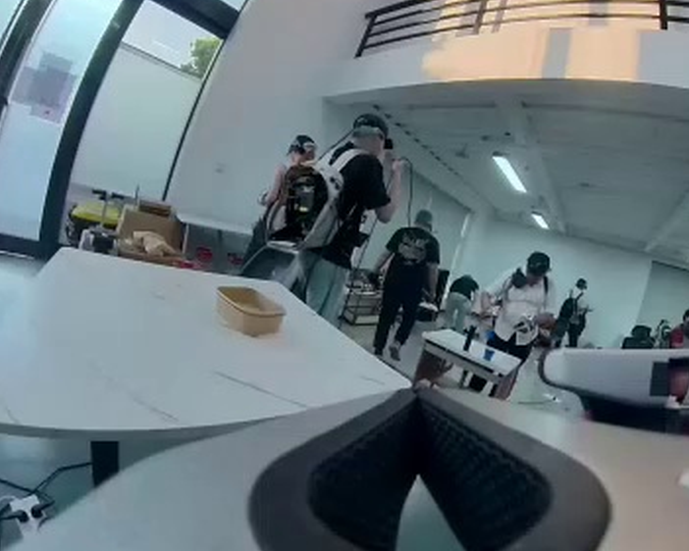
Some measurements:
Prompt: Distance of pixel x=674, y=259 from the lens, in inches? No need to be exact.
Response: approx. 126 in

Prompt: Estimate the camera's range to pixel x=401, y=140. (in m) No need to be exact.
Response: approx. 3.89 m

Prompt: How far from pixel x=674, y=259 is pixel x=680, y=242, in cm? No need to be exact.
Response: approx. 43 cm

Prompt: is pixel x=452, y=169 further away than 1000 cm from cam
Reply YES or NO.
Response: NO

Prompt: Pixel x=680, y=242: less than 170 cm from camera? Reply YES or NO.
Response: NO

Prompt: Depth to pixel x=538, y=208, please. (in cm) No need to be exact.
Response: approx. 441 cm

